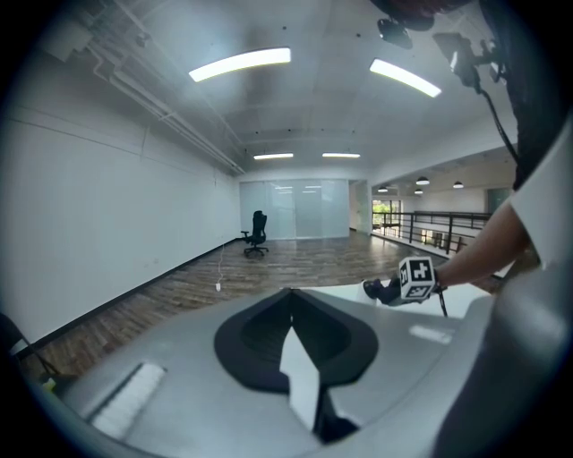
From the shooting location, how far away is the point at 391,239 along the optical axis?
3.794 m

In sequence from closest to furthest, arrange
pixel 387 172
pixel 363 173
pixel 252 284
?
pixel 252 284, pixel 387 172, pixel 363 173

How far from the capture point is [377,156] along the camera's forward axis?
3946 millimetres

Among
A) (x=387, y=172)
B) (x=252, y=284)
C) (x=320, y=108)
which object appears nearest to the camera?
(x=252, y=284)

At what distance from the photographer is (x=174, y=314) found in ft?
3.582

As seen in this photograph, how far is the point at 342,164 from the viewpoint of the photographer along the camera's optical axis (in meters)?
4.508

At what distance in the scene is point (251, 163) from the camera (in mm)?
4588

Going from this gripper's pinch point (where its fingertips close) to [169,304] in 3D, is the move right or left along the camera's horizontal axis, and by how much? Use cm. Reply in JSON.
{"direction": "left", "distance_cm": 146.0}

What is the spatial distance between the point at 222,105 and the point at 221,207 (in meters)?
2.681

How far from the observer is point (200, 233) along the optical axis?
290.6 centimetres

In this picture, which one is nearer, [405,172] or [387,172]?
[405,172]

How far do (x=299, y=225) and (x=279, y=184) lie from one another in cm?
160.5

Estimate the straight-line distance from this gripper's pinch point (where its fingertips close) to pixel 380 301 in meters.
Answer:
0.395

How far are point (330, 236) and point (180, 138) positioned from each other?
5.076 metres

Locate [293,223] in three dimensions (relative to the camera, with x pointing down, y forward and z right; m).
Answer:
(-0.067, 4.749, 0.202)

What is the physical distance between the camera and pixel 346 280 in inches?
72.62

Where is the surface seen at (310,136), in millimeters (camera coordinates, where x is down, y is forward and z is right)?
(-2663, 3636, 681)

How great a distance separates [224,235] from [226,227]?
0.272 meters

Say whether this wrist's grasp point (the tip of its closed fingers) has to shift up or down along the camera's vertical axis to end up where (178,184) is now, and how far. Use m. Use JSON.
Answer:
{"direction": "up", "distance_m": 0.845}

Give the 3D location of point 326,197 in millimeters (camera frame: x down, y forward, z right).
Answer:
(-987, 4663, 1374)

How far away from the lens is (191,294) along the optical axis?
1506 mm

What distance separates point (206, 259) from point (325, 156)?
16.023 feet

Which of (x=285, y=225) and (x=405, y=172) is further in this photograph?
(x=285, y=225)

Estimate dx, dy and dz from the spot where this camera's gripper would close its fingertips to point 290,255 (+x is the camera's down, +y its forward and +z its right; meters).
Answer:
(0.648, 2.983, 0.063)

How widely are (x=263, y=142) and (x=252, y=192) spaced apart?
5.706 feet

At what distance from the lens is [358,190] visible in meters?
5.045

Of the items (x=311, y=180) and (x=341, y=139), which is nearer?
(x=341, y=139)
